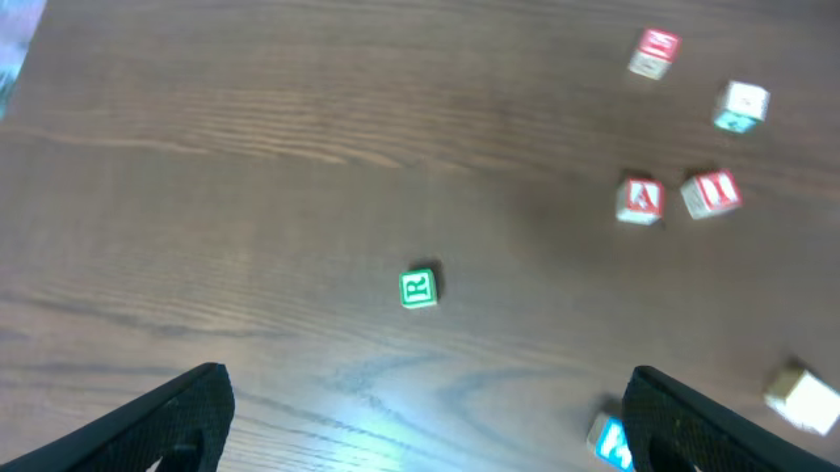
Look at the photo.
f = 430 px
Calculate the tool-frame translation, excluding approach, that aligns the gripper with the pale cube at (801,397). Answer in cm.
29.2 cm to the right, 18.3 cm down
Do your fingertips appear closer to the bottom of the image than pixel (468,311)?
Yes
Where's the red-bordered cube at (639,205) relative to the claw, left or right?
Right
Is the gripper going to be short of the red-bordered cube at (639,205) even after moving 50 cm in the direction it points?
No
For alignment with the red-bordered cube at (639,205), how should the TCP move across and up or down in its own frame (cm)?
19.0 cm to the right, 6.7 cm down
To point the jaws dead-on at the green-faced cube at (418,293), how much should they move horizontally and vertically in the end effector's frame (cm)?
0.5 cm to the left, 14.1 cm down
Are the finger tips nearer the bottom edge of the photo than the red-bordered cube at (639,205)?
Yes
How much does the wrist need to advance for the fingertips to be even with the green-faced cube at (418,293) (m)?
0.249 m
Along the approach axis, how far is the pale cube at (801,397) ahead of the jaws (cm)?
16.8 cm
